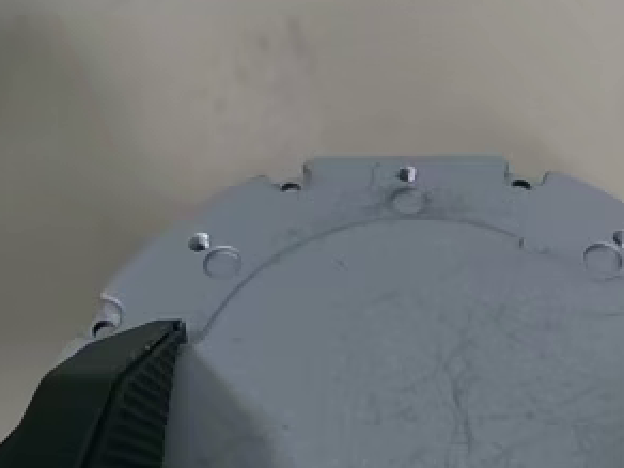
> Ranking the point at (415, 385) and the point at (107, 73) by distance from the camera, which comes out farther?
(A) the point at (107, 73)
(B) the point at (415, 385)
(A)
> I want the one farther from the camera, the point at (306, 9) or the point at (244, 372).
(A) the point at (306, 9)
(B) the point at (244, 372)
(A)
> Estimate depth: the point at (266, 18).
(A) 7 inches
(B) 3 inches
(A)
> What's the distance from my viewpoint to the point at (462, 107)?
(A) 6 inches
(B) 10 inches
(A)
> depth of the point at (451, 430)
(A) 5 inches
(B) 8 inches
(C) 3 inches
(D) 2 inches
(C)
